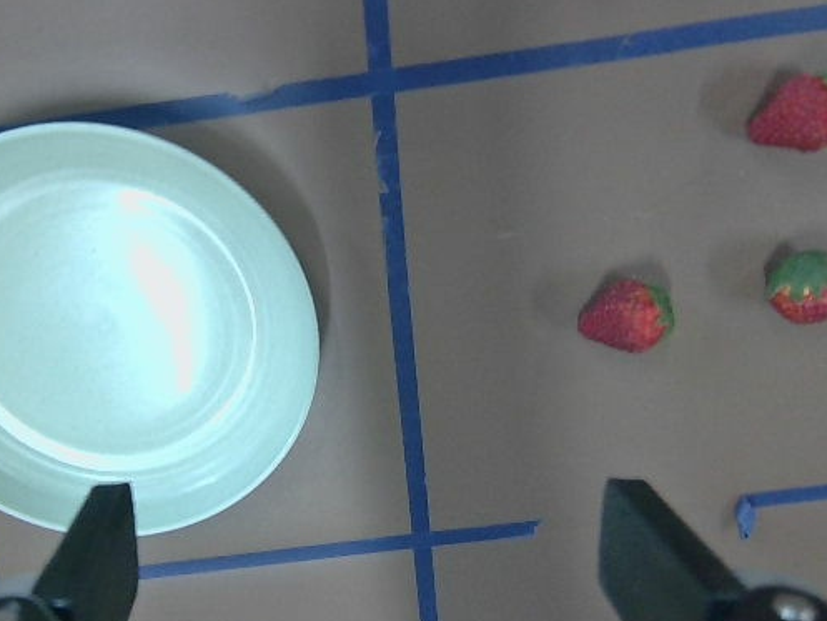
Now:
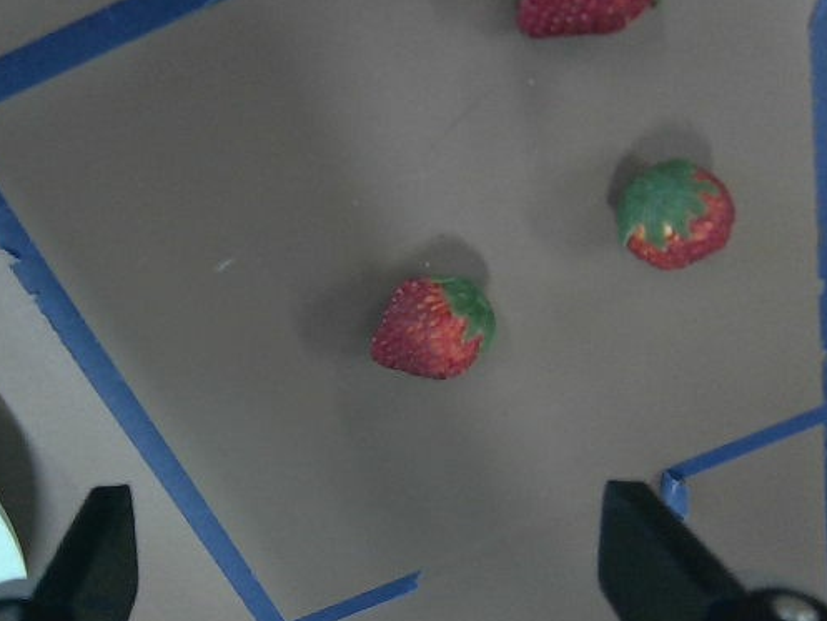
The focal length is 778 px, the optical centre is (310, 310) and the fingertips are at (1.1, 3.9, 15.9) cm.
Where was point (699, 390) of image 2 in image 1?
[787, 433]
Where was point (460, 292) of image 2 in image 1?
[659, 294]
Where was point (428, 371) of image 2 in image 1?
[623, 341]
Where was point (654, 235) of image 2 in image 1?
[796, 293]
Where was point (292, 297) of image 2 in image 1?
[540, 270]
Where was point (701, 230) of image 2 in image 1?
out of view
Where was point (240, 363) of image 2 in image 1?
[487, 308]
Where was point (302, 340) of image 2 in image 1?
[534, 304]
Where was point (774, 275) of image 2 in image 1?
out of view
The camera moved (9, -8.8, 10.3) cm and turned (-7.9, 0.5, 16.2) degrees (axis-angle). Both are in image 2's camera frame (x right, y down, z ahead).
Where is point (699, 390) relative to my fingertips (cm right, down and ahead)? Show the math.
Match in image 1: (787, 433)
Lens distortion: small
Corrected for the turn = (787, 433) rotated by (7.9, -0.5, -16.2) degrees = (778, 190)
Disparity in y = 190 − 390 = -200 px
Pixels from centre = 190 − 310 = -120 px
Depth = (focal length × move down − pixels from centre × move ahead) ÷ disparity = (778 × (-8.8) − (-120) × 10.3) ÷ (-200) = (-6846.4 − (-1236)) ÷ (-200) = -5610.4 ÷ (-200) = 28.1 cm
Right of the camera = (x − centre x) × depth ÷ focal length = (699 − 310) × 28.1 ÷ 778 = 14.1 cm
Down from the camera = (y − centre y) × depth ÷ focal length = (390 − 310) × 28.1 ÷ 778 = 2.9 cm
Offset = (right, down, depth) − fingertips = (14.1, 2.9, 28.1) − (1.1, 3.9, 15.9) = (13.0, -1.0, 12.2) cm
Is that point where the fingertips would close? no
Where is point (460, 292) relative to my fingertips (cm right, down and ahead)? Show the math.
Match in image 1: (659, 294)
Lens distortion: small
Corrected for the turn = (659, 294) rotated by (7.9, -0.5, -16.2) degrees = (624, 89)
Disparity in y = 89 − 292 = -203 px
Pixels from centre = 89 − 310 = -221 px
Depth = (focal length × move down − pixels from centre × move ahead) ÷ disparity = (778 × (-8.8) − (-221) × 10.3) ÷ (-203) = (-6846.4 − (-2276.3)) ÷ (-203) = -4570.1 ÷ (-203) = 22.5 cm
Right of the camera = (x − centre x) × depth ÷ focal length = (460 − 310) × 22.5 ÷ 778 = 4.3 cm
Down from the camera = (y − centre y) × depth ÷ focal length = (292 − 310) × 22.5 ÷ 778 = -0.5 cm
Offset = (right, down, depth) − fingertips = (4.3, -0.5, 22.5) − (1.1, 3.9, 15.9) = (3.2, -4.4, 6.6) cm
Is that point where the fingertips would close? no
